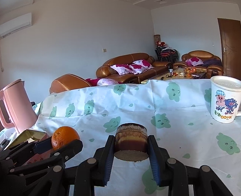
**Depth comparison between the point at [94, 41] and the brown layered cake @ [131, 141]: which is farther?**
The point at [94, 41].

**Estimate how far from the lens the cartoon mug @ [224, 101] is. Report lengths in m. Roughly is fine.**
0.18 m.

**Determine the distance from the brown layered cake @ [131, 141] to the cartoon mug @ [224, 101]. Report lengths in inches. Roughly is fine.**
9 in.

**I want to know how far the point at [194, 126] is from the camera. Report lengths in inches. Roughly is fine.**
9 in.

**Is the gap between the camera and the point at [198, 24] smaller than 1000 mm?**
No.

